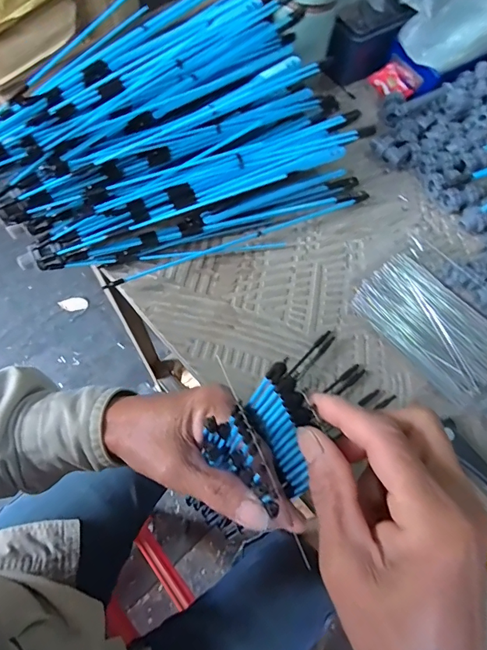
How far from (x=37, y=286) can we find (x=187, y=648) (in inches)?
38.35

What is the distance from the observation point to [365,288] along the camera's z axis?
38.6 centimetres

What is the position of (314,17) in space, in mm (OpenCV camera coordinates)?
(68, -297, 398)

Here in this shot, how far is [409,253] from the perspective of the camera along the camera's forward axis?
40.5 cm

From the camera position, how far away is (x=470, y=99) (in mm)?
432

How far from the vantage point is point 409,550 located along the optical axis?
169 millimetres

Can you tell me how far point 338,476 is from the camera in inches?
7.72

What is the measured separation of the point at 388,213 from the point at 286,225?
0.10 m

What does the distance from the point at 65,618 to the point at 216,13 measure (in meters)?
0.54

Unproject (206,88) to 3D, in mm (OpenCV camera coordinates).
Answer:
(-32, -203, 351)

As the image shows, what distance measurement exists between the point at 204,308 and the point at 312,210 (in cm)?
14.5

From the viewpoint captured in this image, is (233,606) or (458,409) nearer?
(458,409)

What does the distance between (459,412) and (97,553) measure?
15.73 inches

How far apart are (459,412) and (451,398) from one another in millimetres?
11

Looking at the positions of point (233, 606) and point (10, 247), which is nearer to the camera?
point (233, 606)

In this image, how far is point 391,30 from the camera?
448mm

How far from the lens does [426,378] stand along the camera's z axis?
361mm

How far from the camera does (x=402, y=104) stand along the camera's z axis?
44.1 centimetres

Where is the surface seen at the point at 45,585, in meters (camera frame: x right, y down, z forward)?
(-0.186, 0.241, 0.403)

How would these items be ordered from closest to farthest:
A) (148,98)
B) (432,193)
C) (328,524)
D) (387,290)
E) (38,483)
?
(328,524), (38,483), (148,98), (387,290), (432,193)

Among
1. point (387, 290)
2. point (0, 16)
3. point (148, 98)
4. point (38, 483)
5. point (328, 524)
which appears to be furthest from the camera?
point (0, 16)

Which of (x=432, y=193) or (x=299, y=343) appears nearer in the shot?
(x=299, y=343)

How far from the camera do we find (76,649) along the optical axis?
1.178 ft
